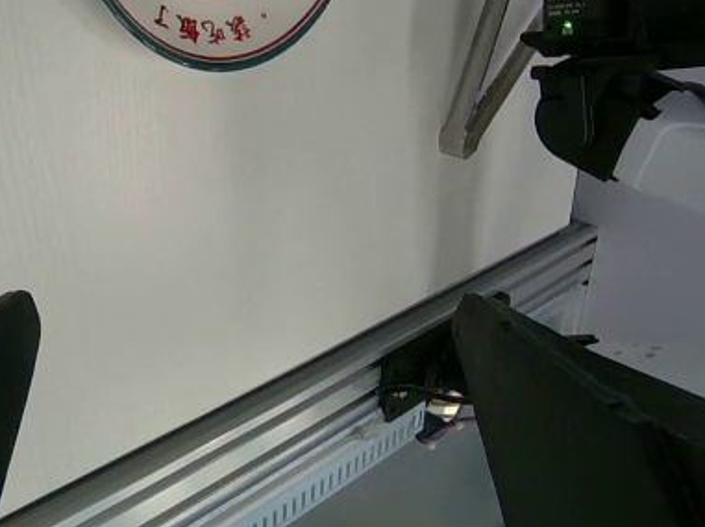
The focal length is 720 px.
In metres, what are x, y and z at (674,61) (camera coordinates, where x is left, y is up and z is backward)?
(-0.196, 0.125, -0.460)

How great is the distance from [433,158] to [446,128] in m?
0.027

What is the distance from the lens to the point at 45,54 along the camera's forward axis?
33.6 centimetres

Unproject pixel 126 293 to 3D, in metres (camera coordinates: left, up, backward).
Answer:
(0.135, -0.018, -0.422)

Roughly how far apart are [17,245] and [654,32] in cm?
39.1

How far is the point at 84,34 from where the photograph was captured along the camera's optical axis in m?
0.348

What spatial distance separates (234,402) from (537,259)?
0.434 meters

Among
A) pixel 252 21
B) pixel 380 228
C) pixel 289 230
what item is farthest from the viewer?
pixel 380 228

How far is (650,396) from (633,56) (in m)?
0.425

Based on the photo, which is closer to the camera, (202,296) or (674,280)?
(202,296)

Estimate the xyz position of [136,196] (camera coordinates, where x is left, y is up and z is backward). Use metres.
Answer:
(0.126, 0.039, -0.405)

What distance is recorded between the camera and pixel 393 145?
572 mm

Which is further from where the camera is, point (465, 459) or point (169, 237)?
point (465, 459)

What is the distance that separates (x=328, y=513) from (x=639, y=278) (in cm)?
49.5

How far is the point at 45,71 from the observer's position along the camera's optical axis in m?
0.338

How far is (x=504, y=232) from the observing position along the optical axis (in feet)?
2.480

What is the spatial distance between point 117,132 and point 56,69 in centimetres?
5.0

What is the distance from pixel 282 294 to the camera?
0.530 metres

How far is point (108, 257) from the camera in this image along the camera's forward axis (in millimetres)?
404

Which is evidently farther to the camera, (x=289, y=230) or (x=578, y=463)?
(x=289, y=230)

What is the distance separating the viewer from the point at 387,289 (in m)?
0.632

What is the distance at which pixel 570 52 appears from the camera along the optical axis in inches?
19.51

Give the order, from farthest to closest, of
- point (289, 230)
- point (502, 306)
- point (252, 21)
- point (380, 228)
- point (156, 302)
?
1. point (380, 228)
2. point (289, 230)
3. point (156, 302)
4. point (252, 21)
5. point (502, 306)
